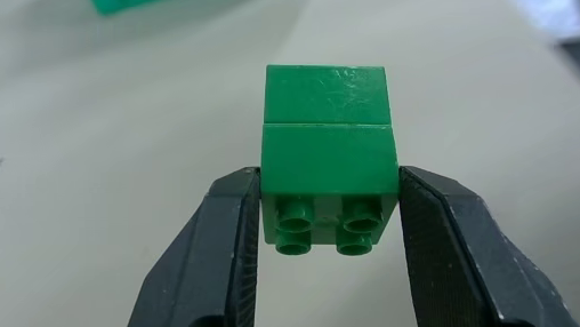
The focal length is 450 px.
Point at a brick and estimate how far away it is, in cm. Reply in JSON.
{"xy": [329, 157], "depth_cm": 9.7}
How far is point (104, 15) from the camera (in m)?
0.376
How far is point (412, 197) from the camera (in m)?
0.086
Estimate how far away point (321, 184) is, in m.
0.094
